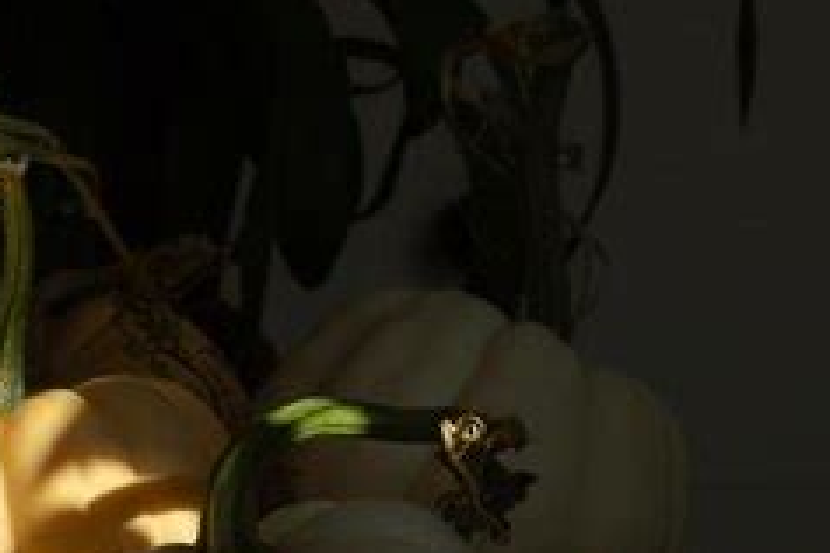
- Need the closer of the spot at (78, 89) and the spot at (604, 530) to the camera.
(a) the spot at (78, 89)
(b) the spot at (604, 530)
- b
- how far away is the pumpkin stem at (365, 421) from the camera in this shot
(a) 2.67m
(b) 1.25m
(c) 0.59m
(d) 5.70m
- b
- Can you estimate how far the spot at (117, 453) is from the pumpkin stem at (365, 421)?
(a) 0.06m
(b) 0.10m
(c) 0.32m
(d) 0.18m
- b
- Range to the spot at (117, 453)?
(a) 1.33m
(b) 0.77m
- a
